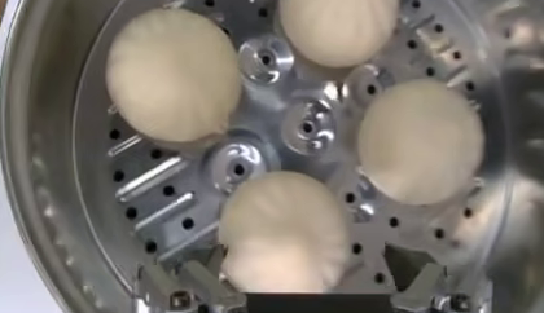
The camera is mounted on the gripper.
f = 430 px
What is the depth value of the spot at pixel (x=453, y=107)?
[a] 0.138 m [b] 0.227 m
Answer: b
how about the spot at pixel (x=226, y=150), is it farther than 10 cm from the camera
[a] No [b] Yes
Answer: b
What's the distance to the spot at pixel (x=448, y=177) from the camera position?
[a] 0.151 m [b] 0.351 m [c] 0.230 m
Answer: c
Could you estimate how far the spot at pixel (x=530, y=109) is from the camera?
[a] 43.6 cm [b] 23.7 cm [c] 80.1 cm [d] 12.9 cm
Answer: b
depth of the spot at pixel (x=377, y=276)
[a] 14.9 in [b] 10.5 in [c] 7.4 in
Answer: b
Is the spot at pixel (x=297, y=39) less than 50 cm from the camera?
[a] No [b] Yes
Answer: b
